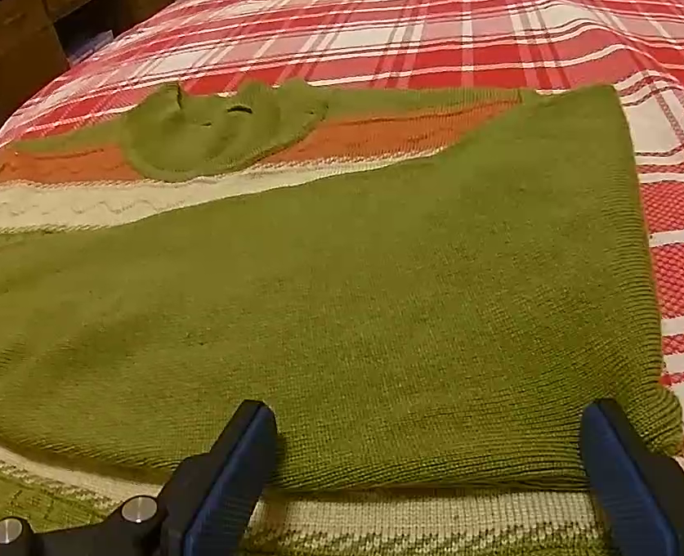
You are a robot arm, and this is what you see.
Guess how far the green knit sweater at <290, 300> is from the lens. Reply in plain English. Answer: It's 14.9 cm away.
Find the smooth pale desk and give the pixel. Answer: The camera can't see the smooth pale desk from here.
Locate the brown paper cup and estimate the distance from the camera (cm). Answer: I can't spot any brown paper cup.
